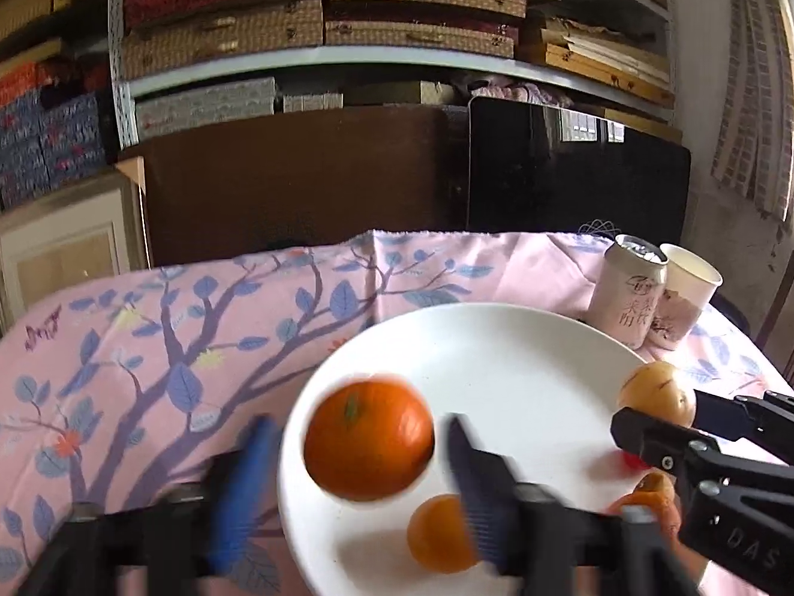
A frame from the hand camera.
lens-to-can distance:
9.3 in
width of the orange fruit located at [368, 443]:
1.5 in
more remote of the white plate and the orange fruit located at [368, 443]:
the white plate
